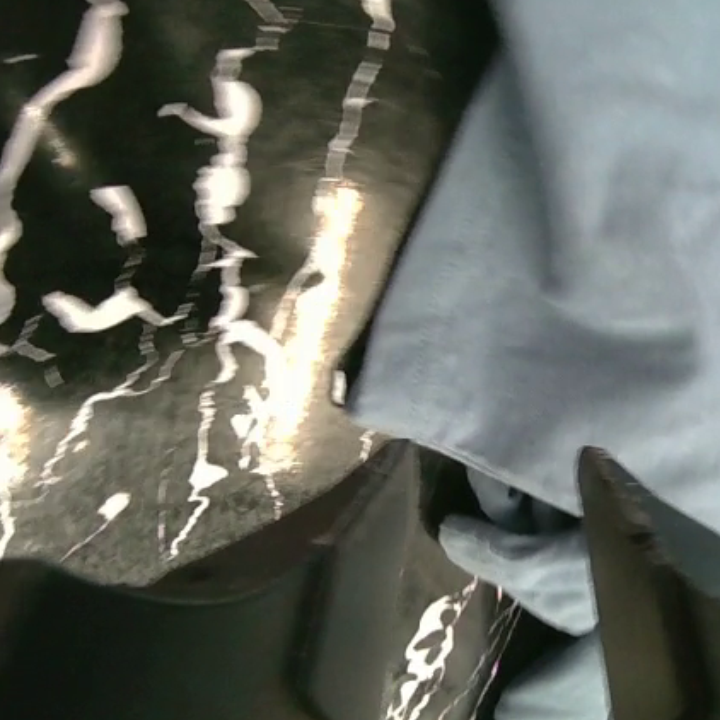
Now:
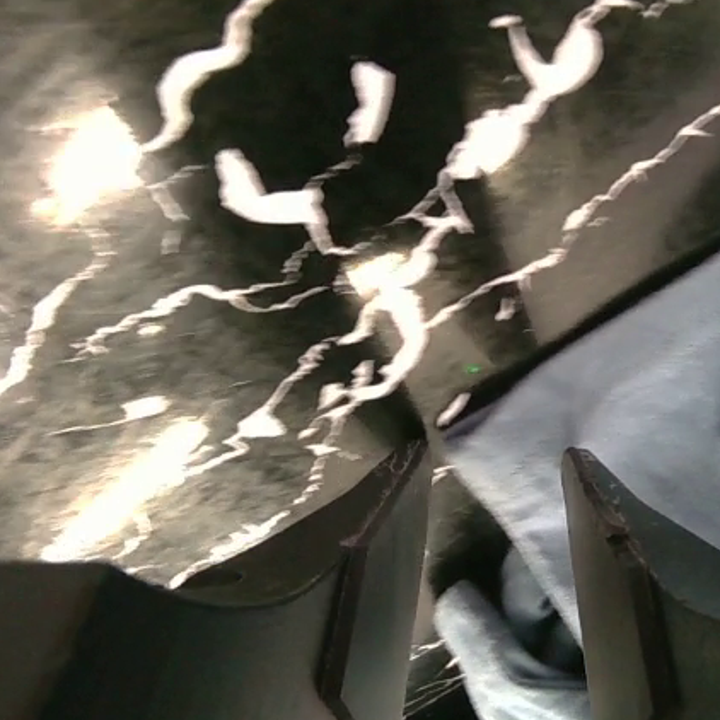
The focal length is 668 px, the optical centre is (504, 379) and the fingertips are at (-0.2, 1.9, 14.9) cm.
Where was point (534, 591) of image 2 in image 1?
[497, 486]
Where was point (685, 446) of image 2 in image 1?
[525, 316]
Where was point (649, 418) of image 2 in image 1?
[486, 312]
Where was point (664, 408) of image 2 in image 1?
[492, 298]
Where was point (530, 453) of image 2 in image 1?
[413, 385]
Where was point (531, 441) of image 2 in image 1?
[407, 376]
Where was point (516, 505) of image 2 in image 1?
[433, 429]
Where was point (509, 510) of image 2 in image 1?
[431, 436]
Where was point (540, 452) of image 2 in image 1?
[420, 381]
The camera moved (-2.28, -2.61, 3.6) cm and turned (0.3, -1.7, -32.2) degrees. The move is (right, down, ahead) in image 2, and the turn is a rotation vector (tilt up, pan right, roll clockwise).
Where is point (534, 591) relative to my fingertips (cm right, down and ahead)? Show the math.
In image 1: (497, 486)
Lens distortion: small
Without the rotation = (497, 486) rotated by (-0.3, 1.7, 32.2) degrees = (459, 475)
Disparity in y = 475 - 591 = -116 px
Pixels from centre = 475 - 379 = 96 px
Depth = (focal length * move down - pixels from centre * move ahead) / disparity = (668 * (-2.61) - 96 * 3.6) / (-116) = (-1743.48 - 345.6) / (-116) = -2089.08 / (-116) = 18.0 cm
Right of the camera = (x - centre x) * depth / focal length = (534 - 504) * 18.0 / 668 = 0.8 cm
Down from the camera = (y - centre y) * depth / focal length = (591 - 379) * 18.0 / 668 = 5.7 cm
From the fingertips = (right, down, depth) - fingertips = (0.8, 5.7, 18.0) - (-0.2, 1.9, 14.9) = (1.0, 3.8, 3.1) cm
Between the fingers? no
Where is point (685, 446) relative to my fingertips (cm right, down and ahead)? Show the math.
In image 1: (525, 316)
Lens distortion: small
Without the rotation = (525, 316) rotated by (-0.3, 1.7, 32.2) degrees = (573, 346)
Disparity in x = 573 - 685 = -112 px
Pixels from centre = 573 - 504 = 69 px
Depth = (focal length * move right - pixels from centre * move ahead) / disparity = (668 * (-2.28) - 69 * 3.6) / (-112) = (-1523.04 - 248.4) / (-112) = -1771.44 / (-112) = 15.8 cm
Right of the camera = (x - centre x) * depth / focal length = (685 - 504) * 15.8 / 668 = 4.3 cm
Down from the camera = (y - centre y) * depth / focal length = (446 - 379) * 15.8 / 668 = 1.6 cm
From the fingertips = (right, down, depth) - fingertips = (4.3, 1.6, 15.8) - (-0.2, 1.9, 14.9) = (4.5, -0.3, 0.9) cm
Between the fingers? maybe
